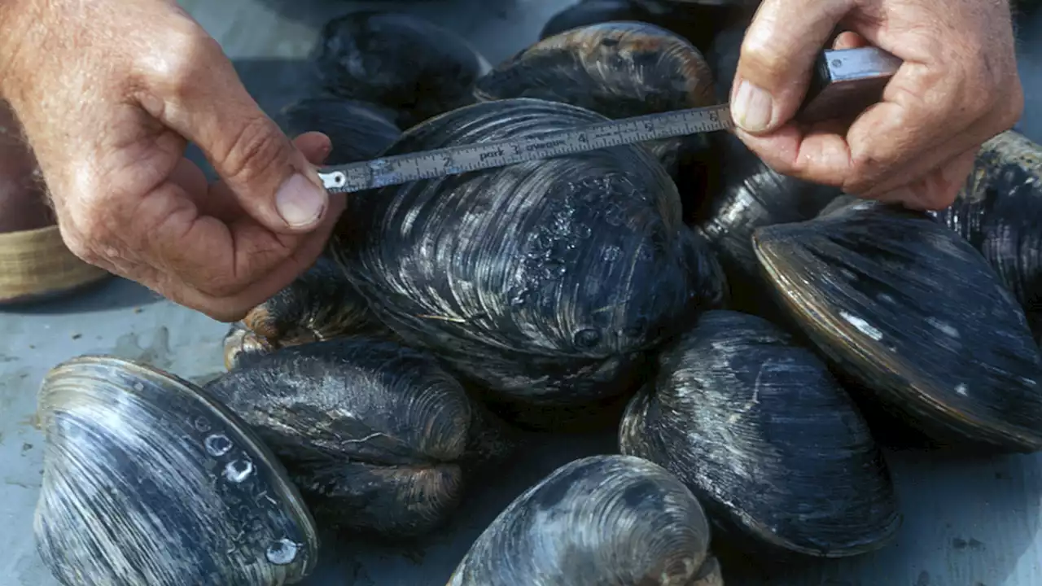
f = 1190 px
What's the end-to-end length of the measuring tape at <823, 101> (cm)?

~19.5 centimetres

